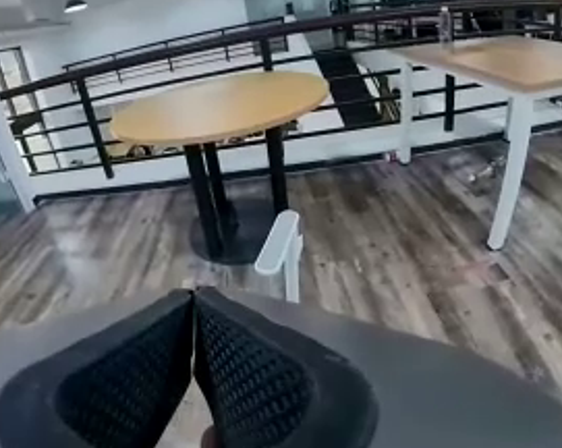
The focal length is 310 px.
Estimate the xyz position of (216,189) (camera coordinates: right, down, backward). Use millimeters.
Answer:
(-364, -189, -1777)

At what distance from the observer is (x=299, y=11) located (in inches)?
264.54

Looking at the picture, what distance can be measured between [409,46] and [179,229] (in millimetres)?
1780

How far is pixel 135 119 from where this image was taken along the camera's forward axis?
3.808 feet

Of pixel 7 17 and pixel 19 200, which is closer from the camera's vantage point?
pixel 19 200

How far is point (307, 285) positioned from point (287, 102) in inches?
30.08

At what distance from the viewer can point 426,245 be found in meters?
1.508

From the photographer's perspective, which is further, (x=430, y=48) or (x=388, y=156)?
(x=388, y=156)

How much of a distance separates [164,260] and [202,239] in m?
0.226

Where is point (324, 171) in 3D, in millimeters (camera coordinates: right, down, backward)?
(300, -347, -2148)

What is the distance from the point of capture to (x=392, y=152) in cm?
213.1

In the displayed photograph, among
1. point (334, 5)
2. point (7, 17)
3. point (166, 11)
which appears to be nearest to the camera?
point (7, 17)

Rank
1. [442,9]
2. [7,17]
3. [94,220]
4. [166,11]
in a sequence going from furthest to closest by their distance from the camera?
[166,11] > [7,17] > [94,220] > [442,9]

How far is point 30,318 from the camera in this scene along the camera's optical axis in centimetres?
122.3

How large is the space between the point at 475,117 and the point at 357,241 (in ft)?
5.383

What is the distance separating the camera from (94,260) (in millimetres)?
1568

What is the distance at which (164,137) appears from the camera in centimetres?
93.4

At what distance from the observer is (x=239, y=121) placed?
981mm

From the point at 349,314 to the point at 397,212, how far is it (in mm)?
706

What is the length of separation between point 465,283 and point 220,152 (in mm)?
1808

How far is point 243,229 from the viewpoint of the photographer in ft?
5.653

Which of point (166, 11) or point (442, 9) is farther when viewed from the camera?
point (166, 11)

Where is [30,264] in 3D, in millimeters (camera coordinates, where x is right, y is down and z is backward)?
(-1440, 331, -1520)
